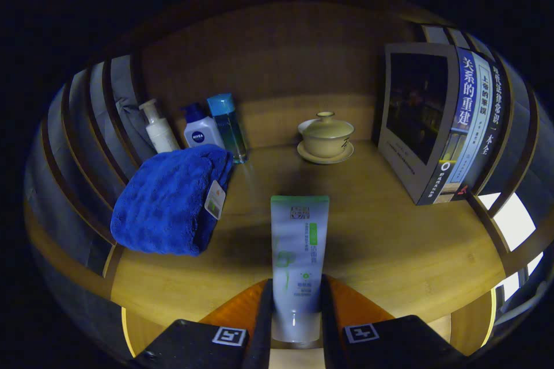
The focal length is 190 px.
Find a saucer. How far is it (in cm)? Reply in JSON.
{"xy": [326, 160], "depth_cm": 29.5}
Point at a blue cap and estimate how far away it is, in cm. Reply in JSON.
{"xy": [194, 112], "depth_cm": 25.2}
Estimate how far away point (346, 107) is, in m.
0.318
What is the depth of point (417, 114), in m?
0.183
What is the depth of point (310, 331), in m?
0.104
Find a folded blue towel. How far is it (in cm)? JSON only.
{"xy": [170, 204], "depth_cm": 18.5}
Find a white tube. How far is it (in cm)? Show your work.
Position in the image: (297, 261)
Edge pixels: (272, 271), (322, 271)
Size in the image = 322 - 272 = 50 px
True size ≈ 3.3 cm
Depth = focal length · true size / size in the image = 190 · 3.3 / 50 = 12.5 cm
